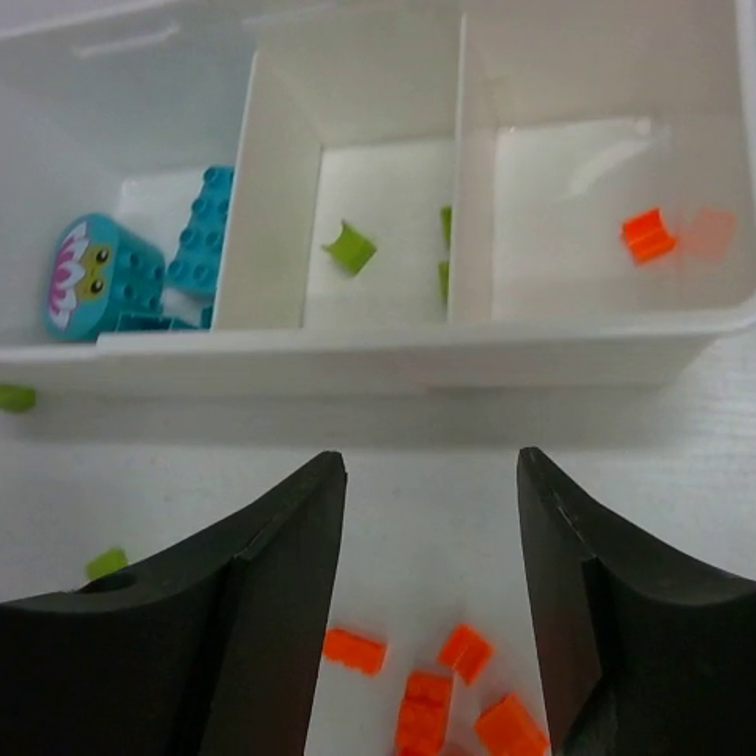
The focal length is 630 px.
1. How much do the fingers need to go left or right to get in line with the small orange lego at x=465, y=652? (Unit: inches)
right by 0.4 inches
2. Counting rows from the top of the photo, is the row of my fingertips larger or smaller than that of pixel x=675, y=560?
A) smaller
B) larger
A
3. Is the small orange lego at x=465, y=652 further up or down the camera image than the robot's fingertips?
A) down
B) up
A
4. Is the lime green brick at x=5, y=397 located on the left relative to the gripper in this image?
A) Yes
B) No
A
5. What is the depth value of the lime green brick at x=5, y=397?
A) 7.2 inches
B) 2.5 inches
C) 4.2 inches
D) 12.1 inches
D
